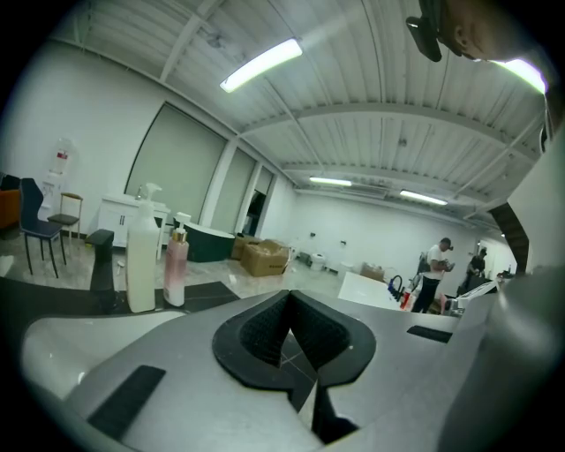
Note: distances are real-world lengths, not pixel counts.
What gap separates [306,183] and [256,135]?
2.66 meters

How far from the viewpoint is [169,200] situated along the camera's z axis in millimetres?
2038

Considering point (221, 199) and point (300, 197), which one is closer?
point (221, 199)

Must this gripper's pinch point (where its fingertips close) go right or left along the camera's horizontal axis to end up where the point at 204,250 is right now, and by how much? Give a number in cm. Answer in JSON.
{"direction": "left", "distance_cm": 142.5}

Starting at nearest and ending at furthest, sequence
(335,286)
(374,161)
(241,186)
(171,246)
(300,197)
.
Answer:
(171,246)
(374,161)
(335,286)
(241,186)
(300,197)

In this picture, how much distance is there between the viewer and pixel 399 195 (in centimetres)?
333.9

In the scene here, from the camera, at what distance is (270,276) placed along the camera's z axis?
2.57m

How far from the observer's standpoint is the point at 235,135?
2.66 meters

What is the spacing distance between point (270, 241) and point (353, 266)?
8.517ft

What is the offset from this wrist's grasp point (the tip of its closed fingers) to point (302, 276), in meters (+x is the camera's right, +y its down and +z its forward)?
(0.384, 1.174, 2.993)

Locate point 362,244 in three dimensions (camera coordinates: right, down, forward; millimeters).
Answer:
(2441, 578, 3933)

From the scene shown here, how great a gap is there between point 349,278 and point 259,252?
1600mm

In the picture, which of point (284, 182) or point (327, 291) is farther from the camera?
point (284, 182)

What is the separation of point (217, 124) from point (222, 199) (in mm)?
1687

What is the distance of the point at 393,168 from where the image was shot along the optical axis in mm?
2361

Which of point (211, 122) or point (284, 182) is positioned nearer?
point (211, 122)

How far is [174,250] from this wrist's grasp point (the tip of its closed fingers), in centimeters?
33.1

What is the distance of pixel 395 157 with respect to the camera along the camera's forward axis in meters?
2.02

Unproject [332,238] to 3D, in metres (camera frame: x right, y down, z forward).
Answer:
(1.581, 0.436, 4.428)

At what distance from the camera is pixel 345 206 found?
437.6cm

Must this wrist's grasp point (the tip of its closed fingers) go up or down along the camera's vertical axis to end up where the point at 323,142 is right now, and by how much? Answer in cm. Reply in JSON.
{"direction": "up", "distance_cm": 179.7}

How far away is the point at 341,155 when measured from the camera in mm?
2723

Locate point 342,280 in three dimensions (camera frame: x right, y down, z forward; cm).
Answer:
(163.7, 156.7, 353.8)

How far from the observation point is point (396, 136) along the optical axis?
5.075 ft

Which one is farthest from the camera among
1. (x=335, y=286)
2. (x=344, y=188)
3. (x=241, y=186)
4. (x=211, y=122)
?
(x=344, y=188)

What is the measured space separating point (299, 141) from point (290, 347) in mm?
3283

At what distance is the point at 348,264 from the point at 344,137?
3324 millimetres
